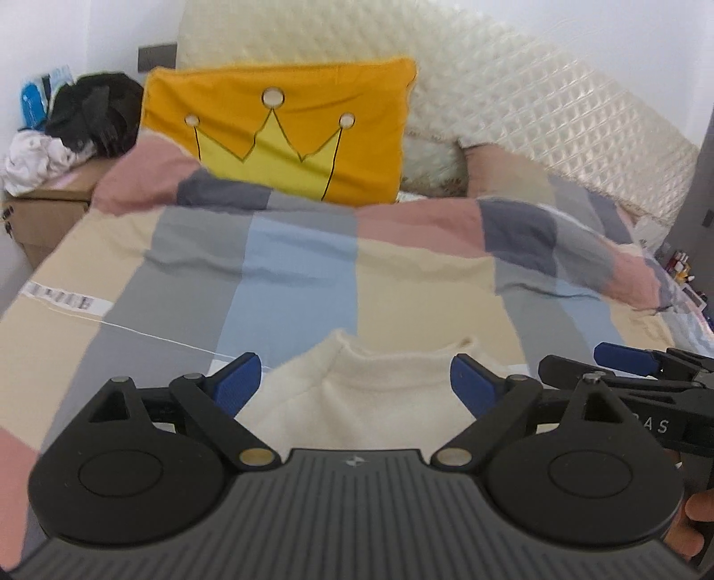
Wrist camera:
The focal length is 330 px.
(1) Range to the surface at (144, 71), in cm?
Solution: 78.0
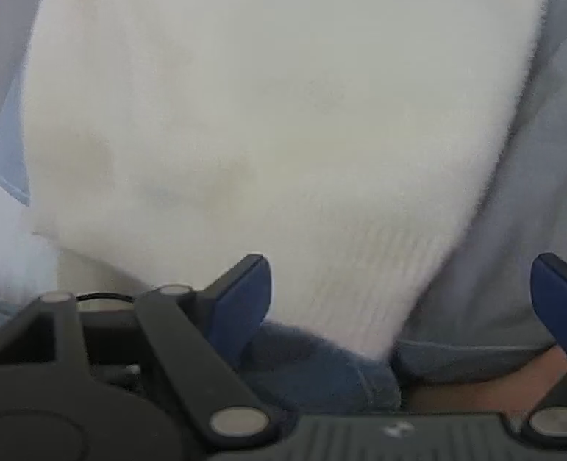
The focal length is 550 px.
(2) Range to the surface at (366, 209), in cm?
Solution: 24.4
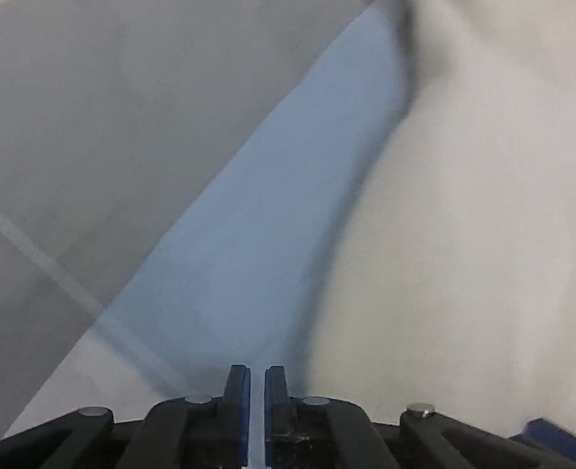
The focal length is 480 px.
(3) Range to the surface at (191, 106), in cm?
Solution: 25.6
